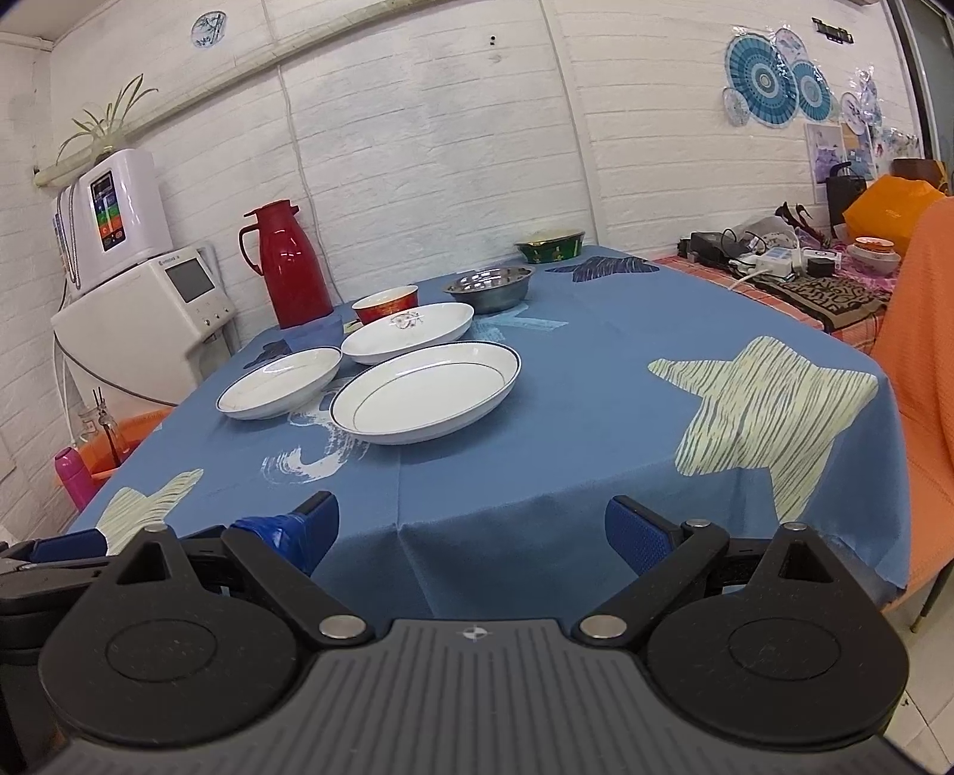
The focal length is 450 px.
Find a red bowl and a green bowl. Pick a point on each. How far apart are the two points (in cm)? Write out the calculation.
Red bowl: at (372, 307), depth ≈ 64.2 cm
Green bowl: at (554, 246), depth ≈ 91.5 cm
Offset in the image plane ≈ 37.1 cm
Depth offset = 91.5 - 64.2 = 27.3 cm
Straight-line distance = sqrt(offset in the image plane^2 + depth offset^2) = sqrt(37.1^2 + 27.3^2) = 46.1 cm
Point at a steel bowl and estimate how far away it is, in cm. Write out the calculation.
Position in the image: (498, 289)
Opposite edges: (454, 298), (528, 283)
Apparent size = sqrt((528 - 454)^2 + (298 - 283)^2) = 76 px
Physical size ≈ 11.0 cm
Distance = focal length * physical size / apparent size = 450 * 11.0 / 76 = 65.1 cm
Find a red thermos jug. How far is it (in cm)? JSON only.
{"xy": [290, 270], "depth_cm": 91.7}
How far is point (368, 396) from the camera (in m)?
0.439
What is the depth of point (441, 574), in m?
0.273
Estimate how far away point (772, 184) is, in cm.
103.9
